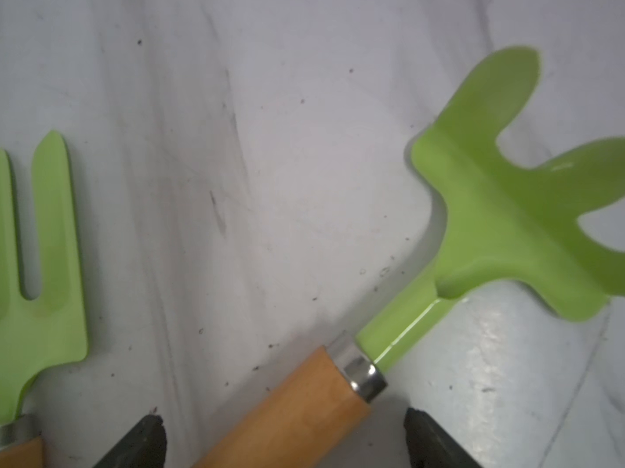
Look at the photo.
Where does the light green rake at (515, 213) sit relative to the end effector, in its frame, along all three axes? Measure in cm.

right: 7.1; up: 6.0; forward: 2.1

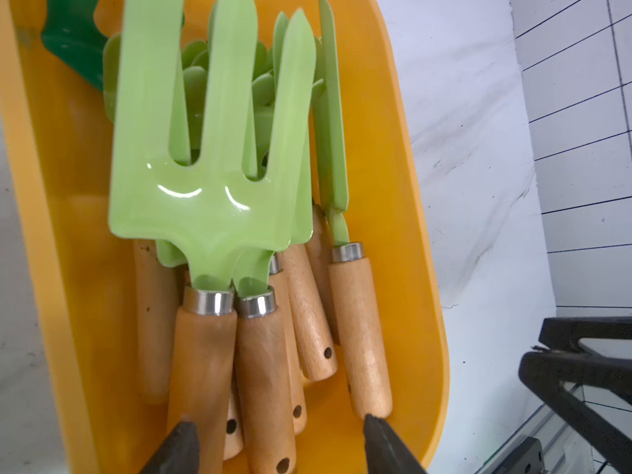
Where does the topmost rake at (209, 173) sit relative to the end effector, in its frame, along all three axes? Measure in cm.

left: 2.2; up: 6.4; forward: 4.7

